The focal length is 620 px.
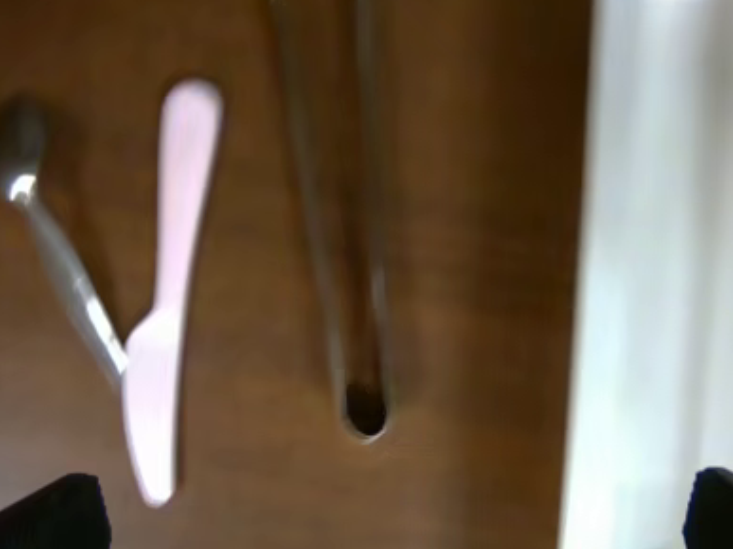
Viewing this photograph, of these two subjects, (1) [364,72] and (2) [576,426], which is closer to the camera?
(2) [576,426]

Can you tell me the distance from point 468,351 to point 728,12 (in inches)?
7.18

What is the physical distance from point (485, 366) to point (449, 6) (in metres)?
0.16

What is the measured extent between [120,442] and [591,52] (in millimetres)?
263

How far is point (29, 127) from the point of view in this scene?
0.26 metres

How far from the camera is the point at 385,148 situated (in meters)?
0.26

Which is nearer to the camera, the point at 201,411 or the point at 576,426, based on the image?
the point at 576,426

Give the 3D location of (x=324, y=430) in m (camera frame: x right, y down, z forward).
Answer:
(-0.018, 0.067, 0.265)

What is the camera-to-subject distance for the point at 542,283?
0.27 metres

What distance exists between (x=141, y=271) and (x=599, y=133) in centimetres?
19.0

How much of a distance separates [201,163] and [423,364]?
0.13m

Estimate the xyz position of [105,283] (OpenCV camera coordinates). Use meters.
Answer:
(-0.109, 0.004, 0.263)

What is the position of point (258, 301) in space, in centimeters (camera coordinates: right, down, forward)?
(-4.5, 1.2, 26.4)

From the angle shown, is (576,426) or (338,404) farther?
(338,404)

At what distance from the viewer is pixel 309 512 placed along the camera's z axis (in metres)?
0.27

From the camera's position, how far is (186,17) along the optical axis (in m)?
0.26

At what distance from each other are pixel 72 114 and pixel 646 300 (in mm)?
257

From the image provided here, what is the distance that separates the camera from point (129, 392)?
0.862 ft

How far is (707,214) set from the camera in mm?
262

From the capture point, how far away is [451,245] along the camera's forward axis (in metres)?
0.27

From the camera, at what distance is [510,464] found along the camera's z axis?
266mm
